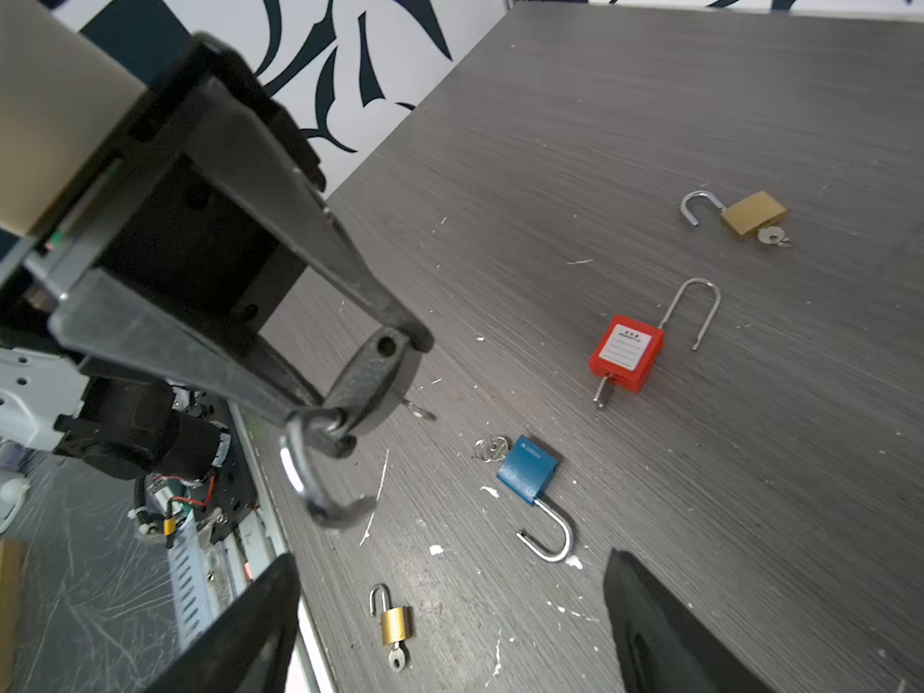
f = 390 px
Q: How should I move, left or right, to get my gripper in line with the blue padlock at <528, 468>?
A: The blue padlock at <528, 468>? right.
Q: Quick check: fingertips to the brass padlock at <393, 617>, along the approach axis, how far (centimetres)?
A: Around 11.4 centimetres forward.
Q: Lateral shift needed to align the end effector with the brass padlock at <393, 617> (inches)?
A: It comes to 1.7 inches to the left.
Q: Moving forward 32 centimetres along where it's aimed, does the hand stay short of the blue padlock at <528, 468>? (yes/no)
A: no
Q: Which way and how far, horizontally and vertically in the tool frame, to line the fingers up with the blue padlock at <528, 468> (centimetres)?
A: It's 5.7 centimetres to the right and 11.8 centimetres down in the gripper's frame.
